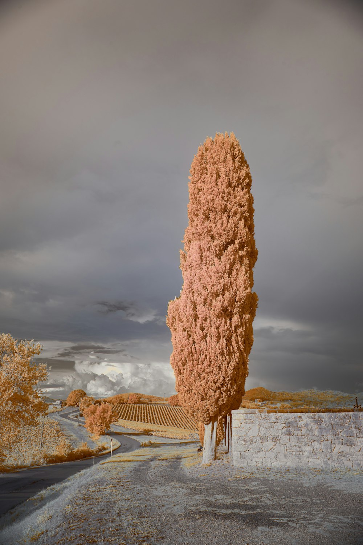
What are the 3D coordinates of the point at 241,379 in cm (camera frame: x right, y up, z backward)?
(319, -568, -1530)

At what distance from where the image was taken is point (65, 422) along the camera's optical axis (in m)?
69.6

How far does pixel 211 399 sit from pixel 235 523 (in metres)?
7.81

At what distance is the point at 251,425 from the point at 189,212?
12.2 meters

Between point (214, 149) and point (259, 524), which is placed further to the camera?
point (214, 149)

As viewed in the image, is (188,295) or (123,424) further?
(123,424)

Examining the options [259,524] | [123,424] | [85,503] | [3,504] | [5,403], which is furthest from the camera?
[123,424]

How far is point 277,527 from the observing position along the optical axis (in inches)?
255

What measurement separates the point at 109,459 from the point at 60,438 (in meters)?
26.2

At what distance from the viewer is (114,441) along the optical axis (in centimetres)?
4475

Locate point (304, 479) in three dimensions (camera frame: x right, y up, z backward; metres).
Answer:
(4.70, -7.92, -10.98)

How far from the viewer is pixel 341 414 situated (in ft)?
42.9

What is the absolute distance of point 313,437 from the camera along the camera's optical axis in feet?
42.8

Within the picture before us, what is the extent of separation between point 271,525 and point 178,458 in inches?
590

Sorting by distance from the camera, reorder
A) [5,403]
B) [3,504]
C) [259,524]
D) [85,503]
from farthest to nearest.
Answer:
[5,403] → [3,504] → [85,503] → [259,524]

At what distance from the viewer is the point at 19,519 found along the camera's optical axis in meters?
9.90

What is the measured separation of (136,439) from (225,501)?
47.2m

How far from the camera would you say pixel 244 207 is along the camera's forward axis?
679 inches

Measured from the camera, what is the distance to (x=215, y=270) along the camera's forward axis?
619 inches

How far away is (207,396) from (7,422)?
1199cm

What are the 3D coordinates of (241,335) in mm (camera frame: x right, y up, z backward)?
(3200, -3374, -15281)

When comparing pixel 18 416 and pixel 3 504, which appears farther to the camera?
pixel 18 416

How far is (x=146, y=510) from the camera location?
7.72 m
